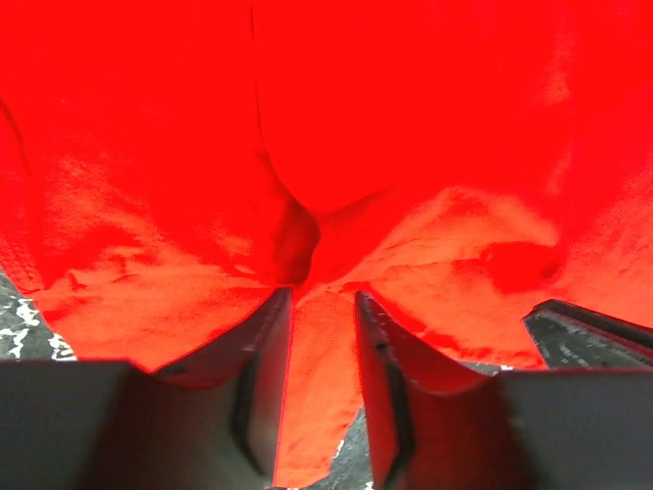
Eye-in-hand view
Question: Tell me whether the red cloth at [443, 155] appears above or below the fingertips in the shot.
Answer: Above

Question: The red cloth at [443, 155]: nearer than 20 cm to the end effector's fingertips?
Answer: Yes

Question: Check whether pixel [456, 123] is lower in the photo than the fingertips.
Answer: No

